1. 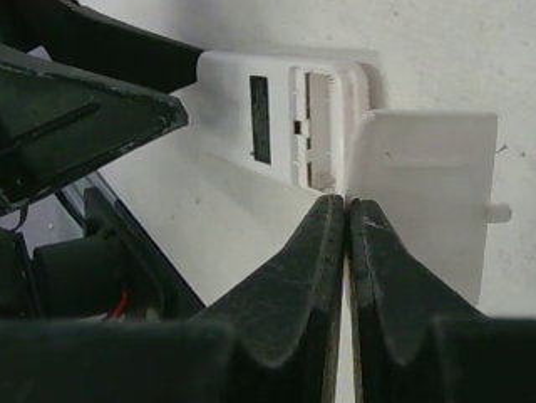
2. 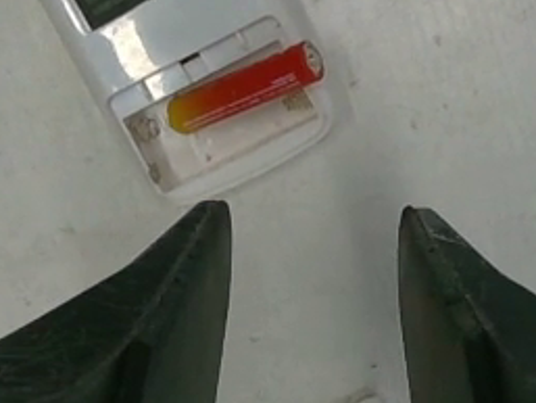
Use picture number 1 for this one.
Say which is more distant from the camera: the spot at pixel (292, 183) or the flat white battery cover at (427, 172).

spot at pixel (292, 183)

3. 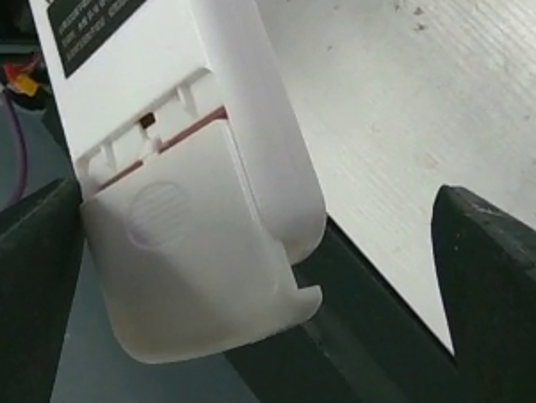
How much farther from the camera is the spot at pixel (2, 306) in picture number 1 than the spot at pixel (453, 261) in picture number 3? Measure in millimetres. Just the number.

338

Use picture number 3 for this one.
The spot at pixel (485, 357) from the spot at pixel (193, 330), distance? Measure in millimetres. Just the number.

50

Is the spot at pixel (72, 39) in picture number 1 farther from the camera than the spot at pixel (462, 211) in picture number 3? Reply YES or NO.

YES

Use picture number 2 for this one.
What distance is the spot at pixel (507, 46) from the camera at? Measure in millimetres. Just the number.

212

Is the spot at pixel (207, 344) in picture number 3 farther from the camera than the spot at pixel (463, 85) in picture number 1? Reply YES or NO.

NO

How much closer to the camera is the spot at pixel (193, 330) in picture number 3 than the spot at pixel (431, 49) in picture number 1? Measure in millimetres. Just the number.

79

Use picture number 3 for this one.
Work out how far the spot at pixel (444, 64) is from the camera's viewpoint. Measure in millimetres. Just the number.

328

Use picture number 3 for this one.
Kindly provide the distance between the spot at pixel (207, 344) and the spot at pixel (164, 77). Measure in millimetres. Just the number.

47

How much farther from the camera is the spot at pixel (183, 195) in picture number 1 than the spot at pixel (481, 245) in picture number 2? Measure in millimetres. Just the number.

204

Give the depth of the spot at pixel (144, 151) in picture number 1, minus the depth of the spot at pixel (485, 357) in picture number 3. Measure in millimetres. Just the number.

369

